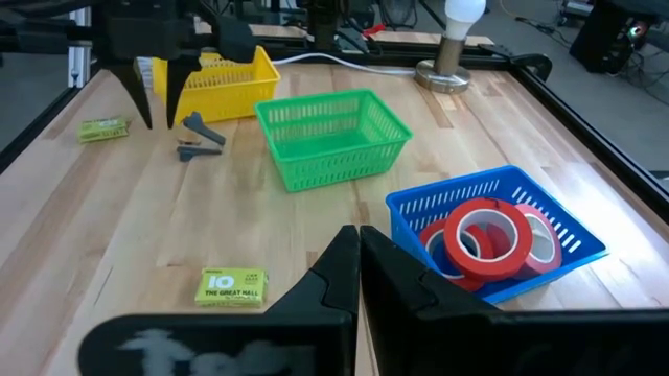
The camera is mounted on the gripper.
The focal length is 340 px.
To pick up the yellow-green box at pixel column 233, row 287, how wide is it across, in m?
About 0.030 meters across.
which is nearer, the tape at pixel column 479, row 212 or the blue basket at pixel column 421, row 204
The tape is nearer the lens.
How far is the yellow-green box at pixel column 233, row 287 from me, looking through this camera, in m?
Close to 0.271 meters.
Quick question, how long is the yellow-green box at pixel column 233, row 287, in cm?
5.3 centimeters or so.
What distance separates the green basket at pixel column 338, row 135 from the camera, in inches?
The green basket at pixel column 338, row 135 sits about 17.8 inches away.
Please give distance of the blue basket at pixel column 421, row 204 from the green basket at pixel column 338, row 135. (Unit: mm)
approx 177 millimeters
